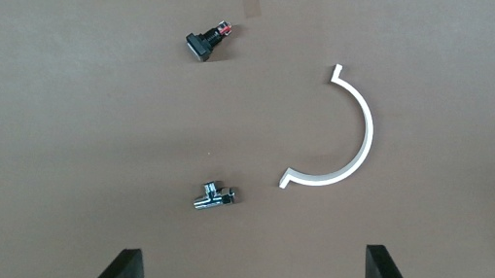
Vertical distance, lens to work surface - 54 cm
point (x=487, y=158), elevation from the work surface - 0 cm
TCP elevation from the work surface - 39 cm
